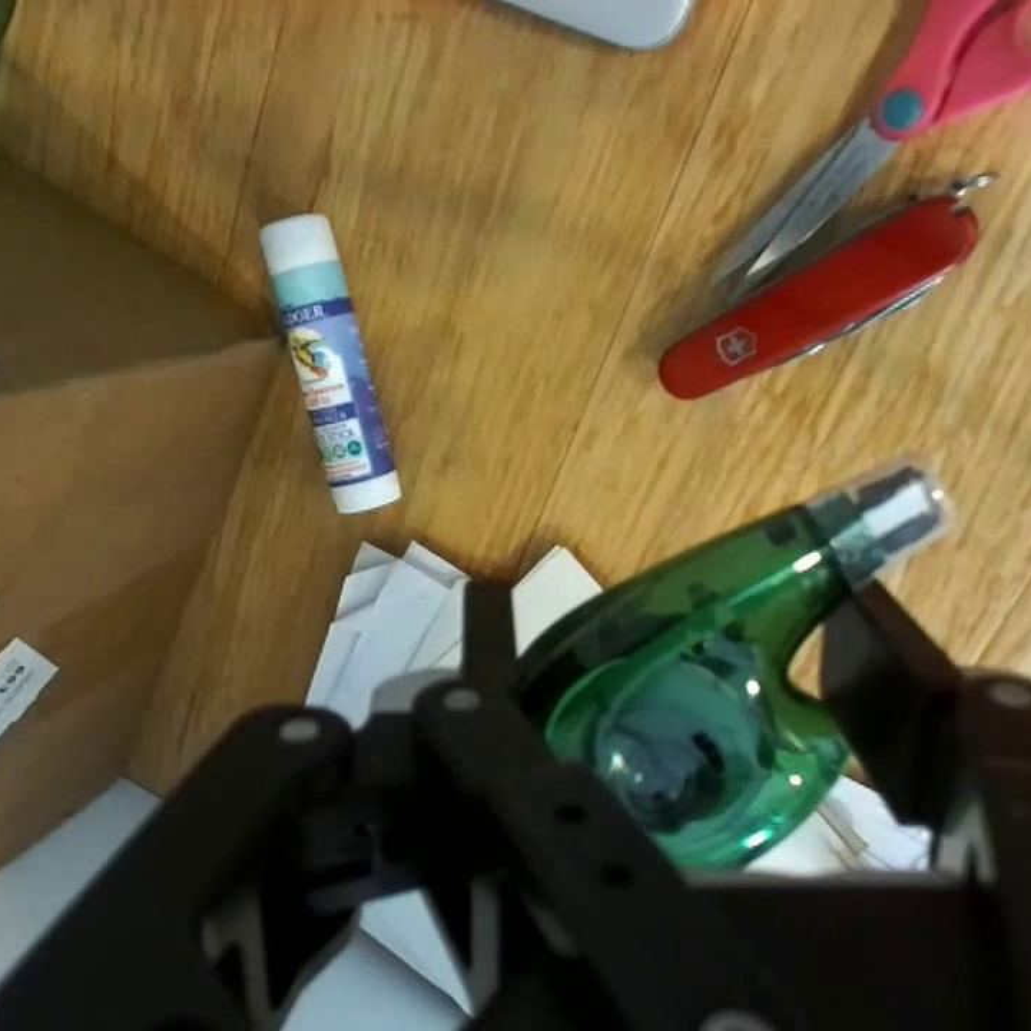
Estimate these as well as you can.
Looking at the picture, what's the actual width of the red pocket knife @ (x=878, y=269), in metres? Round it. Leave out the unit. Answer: 0.02
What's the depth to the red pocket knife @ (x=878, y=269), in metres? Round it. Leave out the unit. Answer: 0.27
